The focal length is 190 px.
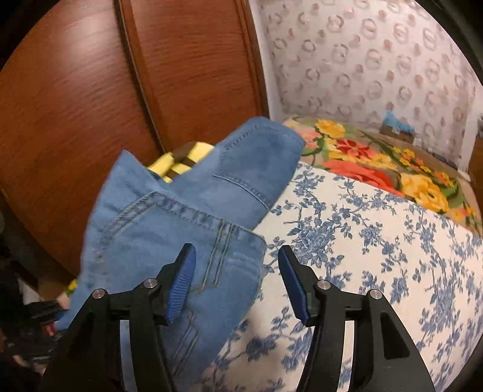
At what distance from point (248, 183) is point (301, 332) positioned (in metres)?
0.196

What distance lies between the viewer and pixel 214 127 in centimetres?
89.6

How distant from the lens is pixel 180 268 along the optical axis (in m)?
0.087

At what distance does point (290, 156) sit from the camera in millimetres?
293

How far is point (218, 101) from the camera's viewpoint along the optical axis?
853 millimetres

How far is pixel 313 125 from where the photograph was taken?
3.514 feet

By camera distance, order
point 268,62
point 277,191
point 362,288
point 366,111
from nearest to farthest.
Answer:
1. point 362,288
2. point 277,191
3. point 366,111
4. point 268,62

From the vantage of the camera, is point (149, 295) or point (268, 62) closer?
point (149, 295)

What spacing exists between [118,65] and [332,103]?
184.9 cm

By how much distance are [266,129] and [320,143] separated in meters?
0.739

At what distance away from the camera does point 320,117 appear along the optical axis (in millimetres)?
1723

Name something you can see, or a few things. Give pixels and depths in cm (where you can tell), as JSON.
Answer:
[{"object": "wooden wardrobe", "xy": [90, 90]}, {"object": "blue-flowered cover", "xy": [377, 241], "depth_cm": 18.6}]

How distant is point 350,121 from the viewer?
1509 mm

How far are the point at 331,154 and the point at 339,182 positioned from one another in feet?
2.185

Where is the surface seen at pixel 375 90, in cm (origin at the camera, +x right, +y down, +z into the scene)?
(129.3, -101.4, 112.3)

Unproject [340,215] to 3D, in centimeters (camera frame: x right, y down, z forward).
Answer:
(14.7, 2.2, 23.2)

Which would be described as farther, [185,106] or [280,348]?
[185,106]

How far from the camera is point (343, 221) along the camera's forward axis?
223mm
